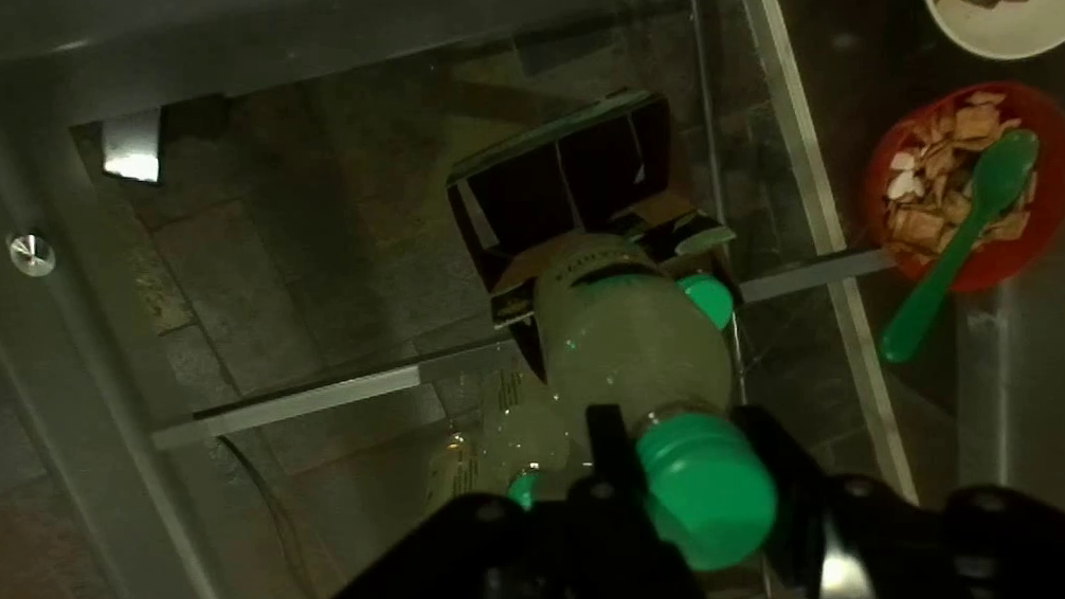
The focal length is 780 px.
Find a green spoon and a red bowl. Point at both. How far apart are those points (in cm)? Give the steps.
Green spoon: at (1003, 176), depth ≈ 46.3 cm
Red bowl: at (1053, 193), depth ≈ 46.4 cm
Difference across the image ≈ 3.3 cm
Depth difference = 46.4 − 46.3 = 0.1 cm
Distance = √(difference across the image² + depth difference²) = √(3.3² + 0.1²) = 3.3 cm
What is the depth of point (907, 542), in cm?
10.3
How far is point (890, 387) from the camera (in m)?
0.571
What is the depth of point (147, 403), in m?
0.518
